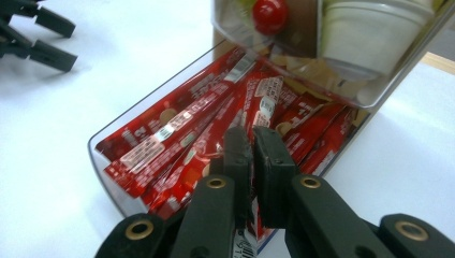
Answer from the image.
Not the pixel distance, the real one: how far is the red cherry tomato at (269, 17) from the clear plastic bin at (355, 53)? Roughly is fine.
about 44 mm
